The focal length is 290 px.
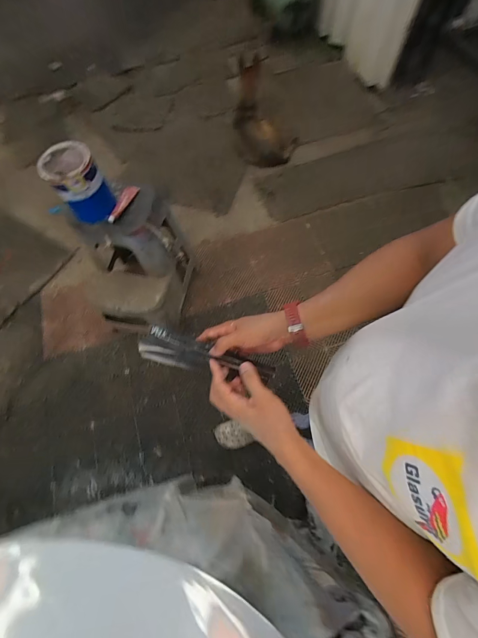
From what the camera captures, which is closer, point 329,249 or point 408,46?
point 329,249

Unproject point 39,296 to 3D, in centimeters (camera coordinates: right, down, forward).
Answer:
(-112.7, -12.8, 164.6)

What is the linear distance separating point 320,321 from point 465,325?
225 millimetres

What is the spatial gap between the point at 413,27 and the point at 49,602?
306.3 centimetres

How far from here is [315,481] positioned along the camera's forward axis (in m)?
0.378

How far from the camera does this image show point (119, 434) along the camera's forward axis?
1377 mm

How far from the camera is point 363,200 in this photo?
1784mm

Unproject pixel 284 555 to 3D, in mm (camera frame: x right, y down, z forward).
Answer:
(120, 627, 776)

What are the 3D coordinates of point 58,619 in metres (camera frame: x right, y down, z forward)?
(-0.321, 0.531, 0.521)

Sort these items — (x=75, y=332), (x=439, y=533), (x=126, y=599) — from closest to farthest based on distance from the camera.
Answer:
(x=439, y=533) < (x=126, y=599) < (x=75, y=332)

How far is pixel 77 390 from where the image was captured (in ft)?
4.830

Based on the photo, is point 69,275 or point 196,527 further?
point 69,275

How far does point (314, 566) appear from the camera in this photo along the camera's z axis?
0.830 metres

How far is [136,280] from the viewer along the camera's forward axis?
1289mm

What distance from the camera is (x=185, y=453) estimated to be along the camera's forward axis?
4.240ft

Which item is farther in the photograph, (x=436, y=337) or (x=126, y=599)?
(x=126, y=599)

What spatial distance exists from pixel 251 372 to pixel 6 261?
72.28 inches

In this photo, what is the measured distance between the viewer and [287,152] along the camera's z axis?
194.5 centimetres

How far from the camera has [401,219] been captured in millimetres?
1771

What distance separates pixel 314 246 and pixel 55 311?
153.7 cm

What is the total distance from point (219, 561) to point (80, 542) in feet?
0.969

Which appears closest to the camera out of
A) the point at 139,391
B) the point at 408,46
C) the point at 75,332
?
the point at 139,391

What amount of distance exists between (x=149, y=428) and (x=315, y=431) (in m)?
0.999
